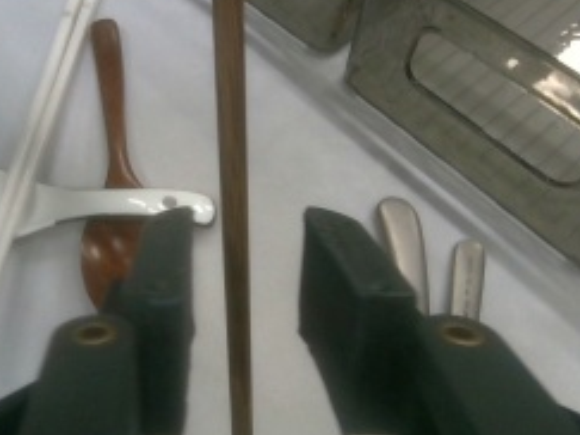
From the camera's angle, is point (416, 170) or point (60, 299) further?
point (416, 170)

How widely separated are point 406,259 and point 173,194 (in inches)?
4.08

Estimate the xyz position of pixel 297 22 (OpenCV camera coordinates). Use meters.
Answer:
(0.003, -0.106, 0.285)

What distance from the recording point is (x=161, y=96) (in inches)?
10.43

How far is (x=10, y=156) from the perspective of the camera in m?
0.238

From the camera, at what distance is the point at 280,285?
0.736 ft

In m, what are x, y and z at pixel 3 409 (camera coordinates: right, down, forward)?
(-0.037, 0.025, 0.062)

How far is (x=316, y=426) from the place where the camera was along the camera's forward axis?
0.655 ft

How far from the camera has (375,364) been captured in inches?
3.06

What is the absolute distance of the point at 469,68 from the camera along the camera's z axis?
0.718ft

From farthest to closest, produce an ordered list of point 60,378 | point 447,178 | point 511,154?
point 447,178
point 511,154
point 60,378

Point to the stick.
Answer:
[230, 166]

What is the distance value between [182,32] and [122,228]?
0.133 metres

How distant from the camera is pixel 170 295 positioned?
74 millimetres

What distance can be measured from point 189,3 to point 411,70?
140 millimetres

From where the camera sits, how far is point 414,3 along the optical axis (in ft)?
0.711

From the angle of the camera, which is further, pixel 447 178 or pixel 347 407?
pixel 447 178

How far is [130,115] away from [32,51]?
75 millimetres
